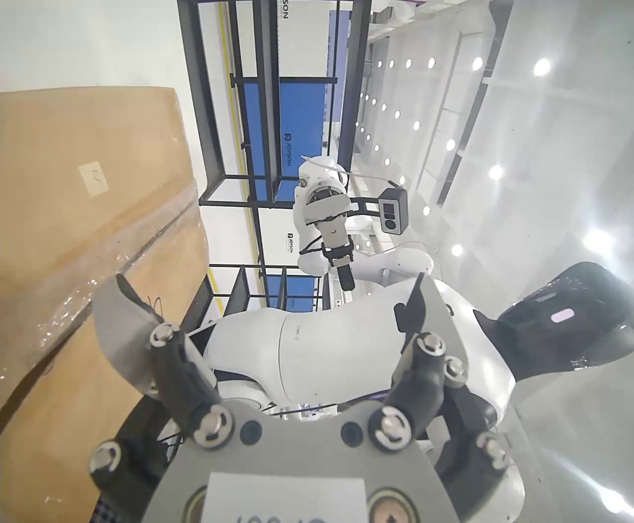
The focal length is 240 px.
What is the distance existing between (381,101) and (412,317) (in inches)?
304.86

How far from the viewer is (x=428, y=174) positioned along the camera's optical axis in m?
5.295

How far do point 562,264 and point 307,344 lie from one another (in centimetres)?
460.6

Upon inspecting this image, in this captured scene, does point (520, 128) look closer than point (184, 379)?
No

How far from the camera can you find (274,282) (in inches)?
172.25

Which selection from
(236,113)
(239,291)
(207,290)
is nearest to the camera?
(239,291)

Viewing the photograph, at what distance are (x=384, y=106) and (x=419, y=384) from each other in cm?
766.1

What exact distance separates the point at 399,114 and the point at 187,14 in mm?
6341

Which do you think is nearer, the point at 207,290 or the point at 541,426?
the point at 207,290

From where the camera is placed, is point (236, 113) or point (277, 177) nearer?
point (277, 177)

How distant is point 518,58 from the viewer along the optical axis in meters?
3.328

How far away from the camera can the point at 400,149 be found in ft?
19.253

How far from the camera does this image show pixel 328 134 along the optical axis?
112.40 inches

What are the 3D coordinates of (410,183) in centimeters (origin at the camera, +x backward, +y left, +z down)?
(-566.4, -260.7, -197.9)

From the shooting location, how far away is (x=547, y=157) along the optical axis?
126.73 inches

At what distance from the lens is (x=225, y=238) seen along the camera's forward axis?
275.7 centimetres

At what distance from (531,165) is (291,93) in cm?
379.2

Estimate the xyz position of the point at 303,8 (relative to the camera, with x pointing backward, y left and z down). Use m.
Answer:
(-2.068, -0.004, -2.421)

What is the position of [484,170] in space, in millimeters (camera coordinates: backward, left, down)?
(-4198, -3340, -1751)

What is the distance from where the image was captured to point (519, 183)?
3654 mm

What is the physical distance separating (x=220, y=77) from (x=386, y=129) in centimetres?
525.9

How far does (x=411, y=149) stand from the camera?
18.187 ft

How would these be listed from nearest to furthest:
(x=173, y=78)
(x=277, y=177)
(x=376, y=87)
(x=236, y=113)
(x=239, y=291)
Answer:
1. (x=173, y=78)
2. (x=277, y=177)
3. (x=239, y=291)
4. (x=236, y=113)
5. (x=376, y=87)
